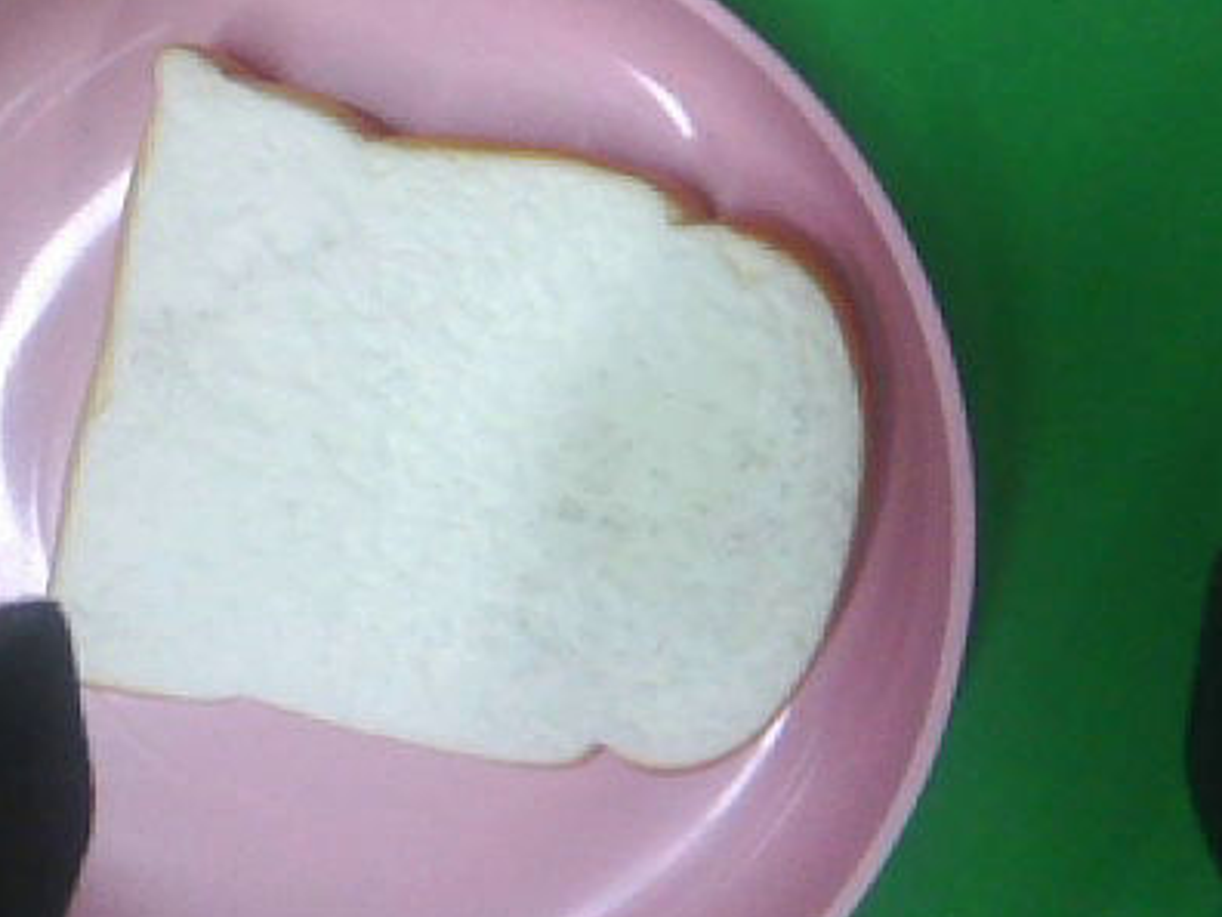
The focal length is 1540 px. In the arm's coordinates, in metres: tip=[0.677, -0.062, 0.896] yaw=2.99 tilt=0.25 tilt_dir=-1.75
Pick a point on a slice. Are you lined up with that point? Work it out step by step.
Slice: pixel (470, 449)
Spot straight below the gripper: (583, 387)
Error right in the picture: about -0.019 m
Error up in the picture: about -0.010 m
Picture right, in the arm's axes = (cos(yaw), sin(yaw)) = (cos(2.99), sin(2.99)) = (-0.989, 0.151)
Picture up, in the arm's axes = (-sin(yaw), cos(yaw)) = (-0.151, -0.989)
Move = error right * picture right + error up * picture up = -0.019 * (-0.989, 0.151) + (-0.010) * (-0.151, -0.989) = (0.020, 0.007) m
New position = tip + move = (0.677, -0.062) + (0.020, 0.007) = (0.697, -0.055) m
Length of the move = sqrt(0.020^2 + 0.007^2) = 0.021 m
Lined up (within 0.02 m)? 0.021 >= 0.02, so no
